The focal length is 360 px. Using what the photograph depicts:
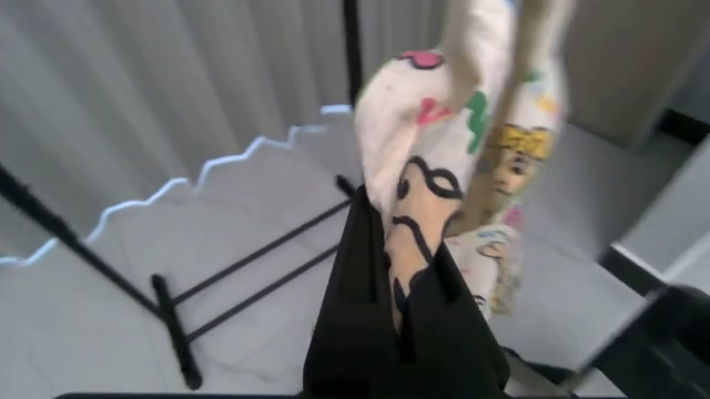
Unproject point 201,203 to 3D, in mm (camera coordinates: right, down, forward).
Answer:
(-583, 5, 1384)

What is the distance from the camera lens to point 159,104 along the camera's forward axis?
47.57 inches

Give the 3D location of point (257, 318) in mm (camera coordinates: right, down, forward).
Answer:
(-281, 346, 1067)

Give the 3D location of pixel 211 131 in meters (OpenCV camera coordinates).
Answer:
(-0.550, -0.276, 1.396)

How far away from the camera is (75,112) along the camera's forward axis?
1.085m

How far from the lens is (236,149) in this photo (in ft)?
4.912

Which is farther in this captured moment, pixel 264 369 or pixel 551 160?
pixel 551 160

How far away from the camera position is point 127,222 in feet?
4.404

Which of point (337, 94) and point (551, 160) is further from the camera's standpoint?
point (337, 94)

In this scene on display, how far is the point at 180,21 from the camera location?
1100 mm

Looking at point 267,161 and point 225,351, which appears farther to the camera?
point 267,161

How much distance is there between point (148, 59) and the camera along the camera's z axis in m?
1.114

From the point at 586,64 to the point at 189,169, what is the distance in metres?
1.593

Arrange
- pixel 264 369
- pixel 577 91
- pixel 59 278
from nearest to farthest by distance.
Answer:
pixel 264 369 → pixel 59 278 → pixel 577 91

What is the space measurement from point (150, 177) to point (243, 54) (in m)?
0.580

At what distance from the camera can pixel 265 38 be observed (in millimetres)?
1277

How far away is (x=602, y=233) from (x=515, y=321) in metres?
0.462

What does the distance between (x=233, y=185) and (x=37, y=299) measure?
723 millimetres

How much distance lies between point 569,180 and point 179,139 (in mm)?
1451

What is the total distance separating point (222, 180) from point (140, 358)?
699 mm

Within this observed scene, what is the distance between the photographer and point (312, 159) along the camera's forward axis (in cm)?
150.6

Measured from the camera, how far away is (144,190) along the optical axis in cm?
136.7

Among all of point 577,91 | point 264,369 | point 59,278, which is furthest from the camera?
point 577,91
